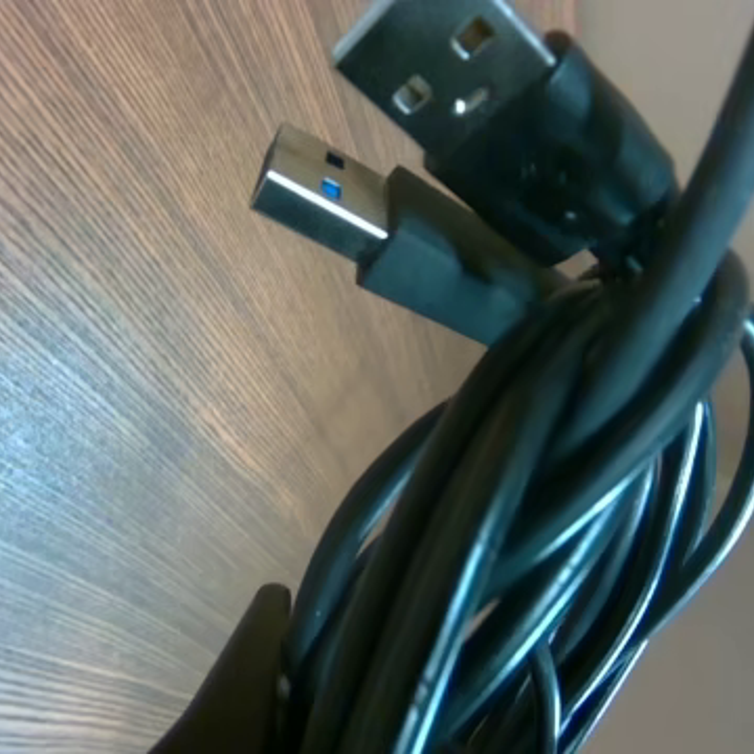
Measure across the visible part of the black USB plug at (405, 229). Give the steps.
Actual size ~ 1.7 cm
Endpoints: (368, 288), (432, 189)
Size in the image = sqrt((432 - 368)**2 + (288 - 189)**2) = 118 px
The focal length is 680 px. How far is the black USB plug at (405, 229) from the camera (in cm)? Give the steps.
Depth = focal length * actual size / size in the image = 680 * 1.7 / 118 = 9.8 cm
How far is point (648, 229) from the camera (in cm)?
9.1
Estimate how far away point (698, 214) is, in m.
0.07
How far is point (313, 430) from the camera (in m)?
0.40
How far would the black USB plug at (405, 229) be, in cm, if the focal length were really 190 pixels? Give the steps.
Depth = focal length * actual size / size in the image = 190 * 1.7 / 118 = 2.7 cm
